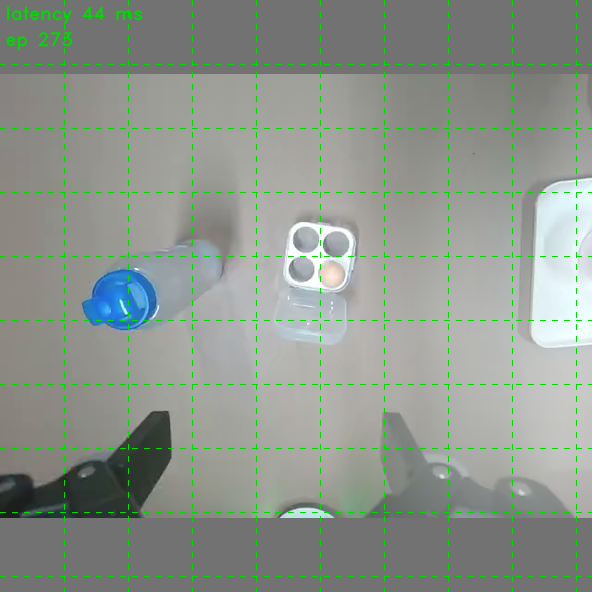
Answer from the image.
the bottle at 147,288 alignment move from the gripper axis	left by 0.151 m, then up by 0.036 m
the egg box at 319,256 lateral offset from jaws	right by 0.035 m
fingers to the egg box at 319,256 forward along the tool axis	0.418 m
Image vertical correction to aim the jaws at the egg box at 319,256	up
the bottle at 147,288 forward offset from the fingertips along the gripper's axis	0.219 m
